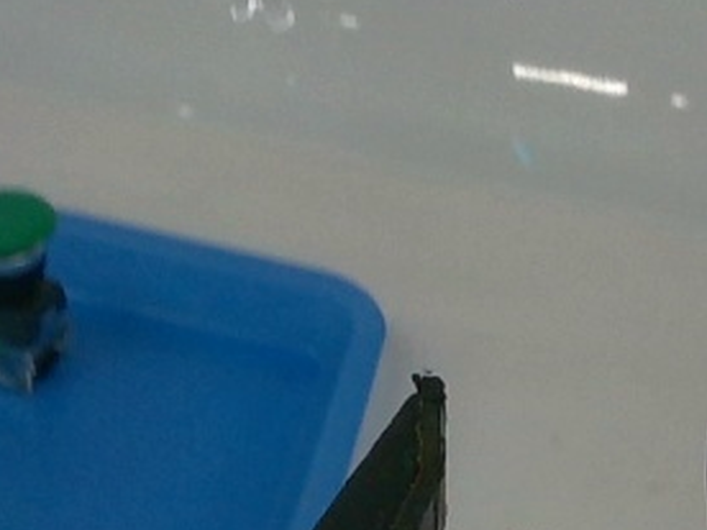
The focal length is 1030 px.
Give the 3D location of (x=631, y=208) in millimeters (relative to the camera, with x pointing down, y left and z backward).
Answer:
(-34, -171, -618)

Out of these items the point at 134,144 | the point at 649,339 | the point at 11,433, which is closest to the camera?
the point at 11,433

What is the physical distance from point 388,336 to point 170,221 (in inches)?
5.27

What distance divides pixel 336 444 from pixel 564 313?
0.175 metres

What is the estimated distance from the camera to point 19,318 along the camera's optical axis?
0.417 metres

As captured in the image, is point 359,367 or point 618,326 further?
point 618,326

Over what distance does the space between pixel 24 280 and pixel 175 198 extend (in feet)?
0.528

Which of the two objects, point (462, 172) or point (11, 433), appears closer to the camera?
point (11, 433)

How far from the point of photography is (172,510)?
40.1 centimetres

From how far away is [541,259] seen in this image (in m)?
0.558

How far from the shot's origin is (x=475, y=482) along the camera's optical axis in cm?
43.0

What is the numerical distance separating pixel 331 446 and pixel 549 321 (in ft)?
0.547

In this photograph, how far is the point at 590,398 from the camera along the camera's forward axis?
0.477 m

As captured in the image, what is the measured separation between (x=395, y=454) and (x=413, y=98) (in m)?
0.541

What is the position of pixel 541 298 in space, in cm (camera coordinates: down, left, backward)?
(1.8, -9.8, -53.1)

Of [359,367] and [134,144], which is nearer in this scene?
[359,367]

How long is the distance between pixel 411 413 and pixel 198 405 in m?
0.358

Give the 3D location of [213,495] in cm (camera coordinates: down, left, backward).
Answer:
(8.8, 5.2, -40.8)

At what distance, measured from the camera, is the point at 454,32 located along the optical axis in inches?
23.74

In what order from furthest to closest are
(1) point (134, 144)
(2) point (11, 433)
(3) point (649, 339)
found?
(1) point (134, 144), (3) point (649, 339), (2) point (11, 433)

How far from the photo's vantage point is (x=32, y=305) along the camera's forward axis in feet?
1.376

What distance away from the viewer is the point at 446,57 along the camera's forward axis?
607mm

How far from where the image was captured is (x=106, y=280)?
18.87 inches
